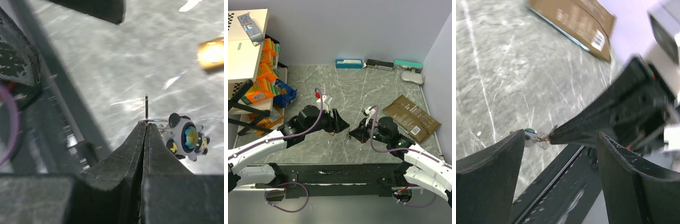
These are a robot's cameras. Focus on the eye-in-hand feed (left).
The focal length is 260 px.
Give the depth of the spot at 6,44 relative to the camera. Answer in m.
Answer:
0.094 meters
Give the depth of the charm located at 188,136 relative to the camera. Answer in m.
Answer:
0.174 meters
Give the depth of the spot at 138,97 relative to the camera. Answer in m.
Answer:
0.344 meters
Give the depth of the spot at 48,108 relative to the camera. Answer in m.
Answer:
0.434 meters
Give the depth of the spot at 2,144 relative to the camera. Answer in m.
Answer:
0.468 meters
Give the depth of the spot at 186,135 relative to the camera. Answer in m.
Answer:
0.173 meters
